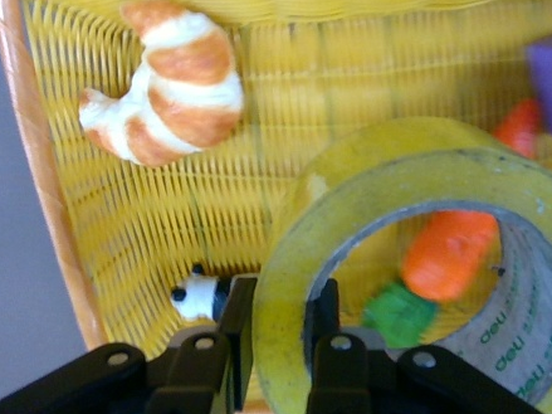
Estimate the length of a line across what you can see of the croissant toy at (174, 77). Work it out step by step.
Real size ≈ 9.6 cm
Opposite edges: (136, 163), (204, 13)
Size in pixels = sqrt((204 - 136)^2 + (163 - 13)^2) = 165 px
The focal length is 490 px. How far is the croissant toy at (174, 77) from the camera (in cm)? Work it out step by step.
Distance from the camera = focal length * real size / size in pixels = 490 * 9.6 / 165 = 28.5 cm
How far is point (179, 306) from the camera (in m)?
0.328
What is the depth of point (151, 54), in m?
0.266
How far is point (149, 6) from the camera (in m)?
0.261
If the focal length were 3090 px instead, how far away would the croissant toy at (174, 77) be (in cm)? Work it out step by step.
Distance from the camera = focal length * real size / size in pixels = 3090 * 9.6 / 165 = 179.8 cm
